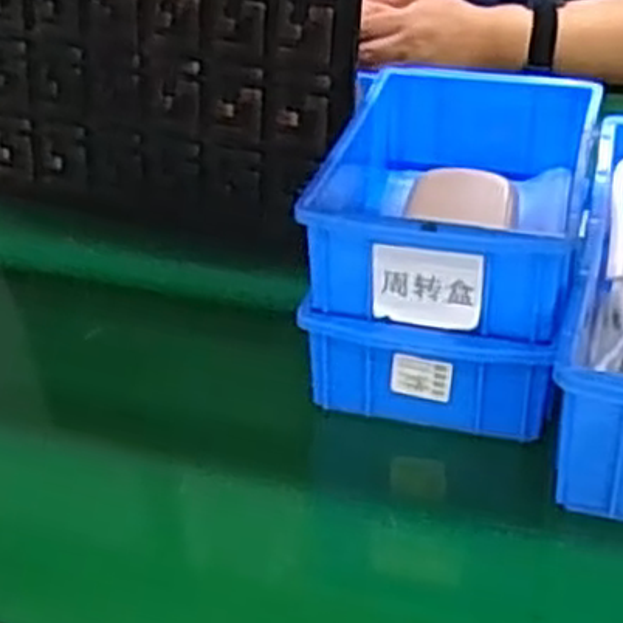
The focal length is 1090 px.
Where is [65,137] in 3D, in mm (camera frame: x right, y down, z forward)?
(-178, -126, 778)

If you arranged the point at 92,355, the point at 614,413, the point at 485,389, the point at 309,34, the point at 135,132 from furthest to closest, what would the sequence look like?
the point at 92,355, the point at 135,132, the point at 309,34, the point at 485,389, the point at 614,413

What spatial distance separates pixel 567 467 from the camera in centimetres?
51.1

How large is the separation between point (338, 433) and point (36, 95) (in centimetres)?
35.3

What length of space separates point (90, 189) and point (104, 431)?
0.253 meters

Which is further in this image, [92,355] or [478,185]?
[92,355]

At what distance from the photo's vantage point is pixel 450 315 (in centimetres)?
54.1

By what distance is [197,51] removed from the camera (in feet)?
2.345

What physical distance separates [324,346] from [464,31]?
0.460m

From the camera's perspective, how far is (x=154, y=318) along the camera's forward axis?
0.911 metres

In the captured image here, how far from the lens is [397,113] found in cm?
68.5

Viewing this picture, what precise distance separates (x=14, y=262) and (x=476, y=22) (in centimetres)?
44.0

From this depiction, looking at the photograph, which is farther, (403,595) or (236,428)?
(236,428)

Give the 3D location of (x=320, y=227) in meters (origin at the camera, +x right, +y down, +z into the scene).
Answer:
(0.004, -0.041, 0.529)

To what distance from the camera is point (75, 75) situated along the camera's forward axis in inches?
29.76

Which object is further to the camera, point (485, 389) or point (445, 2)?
point (445, 2)

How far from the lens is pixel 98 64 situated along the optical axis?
2.450 feet

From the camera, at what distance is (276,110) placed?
0.712 metres

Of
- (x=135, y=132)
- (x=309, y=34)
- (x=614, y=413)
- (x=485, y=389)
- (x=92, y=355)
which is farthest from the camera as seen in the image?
(x=92, y=355)

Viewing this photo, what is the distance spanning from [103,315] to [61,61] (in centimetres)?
23.2

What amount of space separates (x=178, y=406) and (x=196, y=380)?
0.029 m

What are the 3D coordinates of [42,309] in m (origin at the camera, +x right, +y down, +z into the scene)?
(-0.224, -0.002, 0.897)

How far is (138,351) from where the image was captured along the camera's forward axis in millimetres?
924
